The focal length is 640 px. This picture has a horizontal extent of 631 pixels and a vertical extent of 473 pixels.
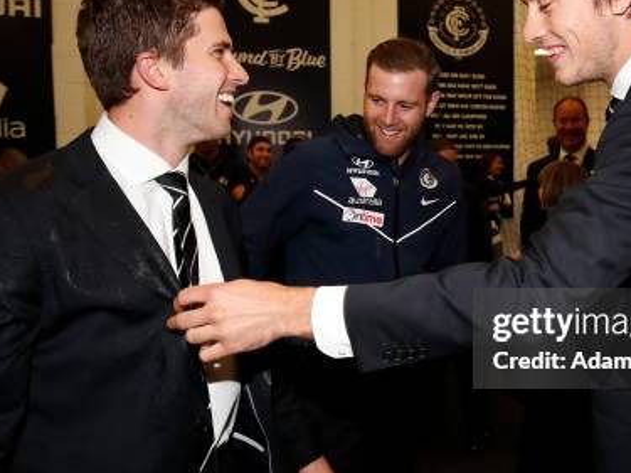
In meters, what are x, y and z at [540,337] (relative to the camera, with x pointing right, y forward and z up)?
(0.42, 1.16, -0.19)

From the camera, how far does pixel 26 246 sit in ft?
3.66

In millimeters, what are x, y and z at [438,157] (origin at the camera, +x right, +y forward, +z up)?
(483, 2485, 310)

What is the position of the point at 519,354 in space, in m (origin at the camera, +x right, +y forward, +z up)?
(0.39, 1.19, -0.22)

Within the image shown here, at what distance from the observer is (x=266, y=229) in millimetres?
2263

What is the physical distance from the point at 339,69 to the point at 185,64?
19.2 feet

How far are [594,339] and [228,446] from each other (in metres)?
0.86

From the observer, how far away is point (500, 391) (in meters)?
4.76

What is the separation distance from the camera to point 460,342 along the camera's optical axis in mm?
1155

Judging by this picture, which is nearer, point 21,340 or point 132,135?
point 21,340

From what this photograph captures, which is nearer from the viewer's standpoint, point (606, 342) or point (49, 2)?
point (606, 342)

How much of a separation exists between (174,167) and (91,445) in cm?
61

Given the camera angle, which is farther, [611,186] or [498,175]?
[498,175]

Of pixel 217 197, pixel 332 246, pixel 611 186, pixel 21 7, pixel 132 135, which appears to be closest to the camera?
pixel 611 186

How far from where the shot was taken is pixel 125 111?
1411mm

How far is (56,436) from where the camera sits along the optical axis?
3.92 feet

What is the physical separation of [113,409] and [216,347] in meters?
0.23

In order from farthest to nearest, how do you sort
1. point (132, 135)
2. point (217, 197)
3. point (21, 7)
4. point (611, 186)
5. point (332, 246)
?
1. point (21, 7)
2. point (332, 246)
3. point (217, 197)
4. point (132, 135)
5. point (611, 186)

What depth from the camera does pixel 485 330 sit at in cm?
115

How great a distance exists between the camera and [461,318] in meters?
1.14

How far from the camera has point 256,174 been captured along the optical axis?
6.28m

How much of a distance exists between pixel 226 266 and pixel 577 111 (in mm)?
3651

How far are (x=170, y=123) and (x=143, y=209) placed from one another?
209 mm
